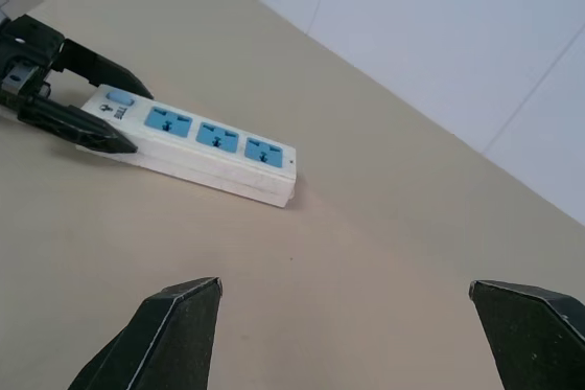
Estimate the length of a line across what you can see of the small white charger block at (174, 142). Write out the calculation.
Physical size ≈ 15.8 cm
Edge pixels: (105, 121), (295, 181)
Apparent size = √((295 − 105)² + (181 − 121)²) = 199 px
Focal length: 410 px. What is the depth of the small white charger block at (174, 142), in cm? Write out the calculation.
Distance from the camera = focal length × physical size ÷ apparent size = 410 × 15.8 ÷ 199 = 32.6 cm
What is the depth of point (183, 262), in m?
0.297
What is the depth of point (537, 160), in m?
0.634
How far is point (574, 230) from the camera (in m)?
0.670
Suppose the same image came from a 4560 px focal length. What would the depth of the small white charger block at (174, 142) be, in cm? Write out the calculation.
Distance from the camera = focal length × physical size ÷ apparent size = 4560 × 15.8 ÷ 199 = 362.1 cm
